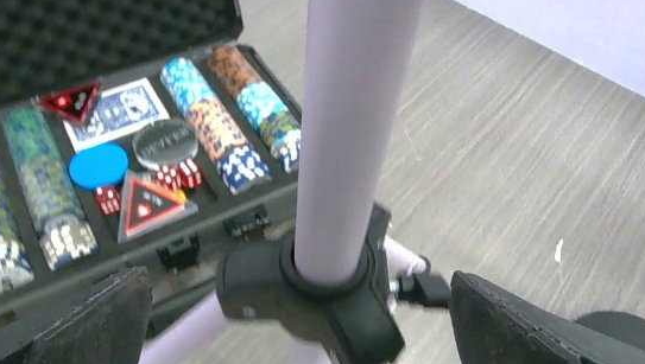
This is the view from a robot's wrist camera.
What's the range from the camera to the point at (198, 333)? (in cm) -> Around 18.7 cm
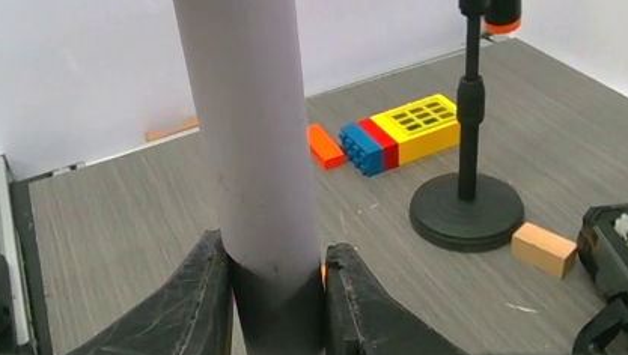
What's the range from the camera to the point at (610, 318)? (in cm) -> Around 47.8 cm
